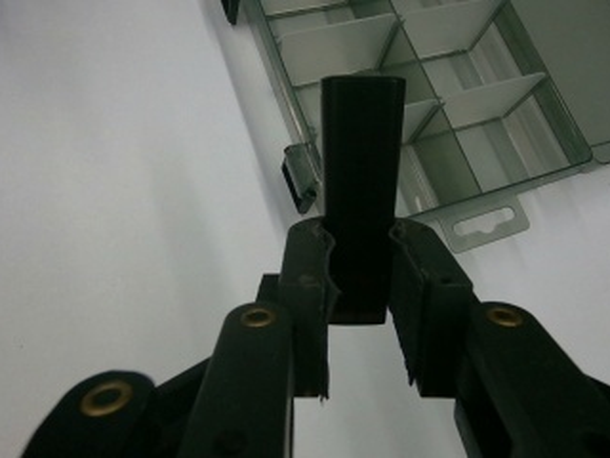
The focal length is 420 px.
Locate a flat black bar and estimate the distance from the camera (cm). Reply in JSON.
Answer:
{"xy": [361, 180], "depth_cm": 7.9}

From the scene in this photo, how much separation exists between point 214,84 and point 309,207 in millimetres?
89

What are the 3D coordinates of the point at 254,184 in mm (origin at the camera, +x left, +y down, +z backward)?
(25, -23, -212)

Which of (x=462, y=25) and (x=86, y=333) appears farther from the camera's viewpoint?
(x=462, y=25)

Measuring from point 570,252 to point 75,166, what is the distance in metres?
0.261

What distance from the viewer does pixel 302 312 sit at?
2.71 inches

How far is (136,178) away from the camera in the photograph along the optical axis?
0.206 meters

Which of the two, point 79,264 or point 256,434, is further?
point 79,264

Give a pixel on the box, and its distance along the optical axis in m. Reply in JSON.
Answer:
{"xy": [492, 123], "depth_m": 0.234}

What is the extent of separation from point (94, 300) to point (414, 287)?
0.162 m

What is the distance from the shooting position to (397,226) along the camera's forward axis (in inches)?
3.42

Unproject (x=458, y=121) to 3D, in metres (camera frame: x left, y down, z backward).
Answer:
(-0.083, -0.058, -0.220)

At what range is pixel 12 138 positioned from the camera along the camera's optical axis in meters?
0.205

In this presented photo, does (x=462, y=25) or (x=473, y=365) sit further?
(x=462, y=25)

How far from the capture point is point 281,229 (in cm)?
20.6

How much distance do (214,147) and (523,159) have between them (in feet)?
0.561

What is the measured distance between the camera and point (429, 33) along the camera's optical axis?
0.218 metres

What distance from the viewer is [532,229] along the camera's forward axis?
221 millimetres

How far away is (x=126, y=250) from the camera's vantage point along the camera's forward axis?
0.196 m
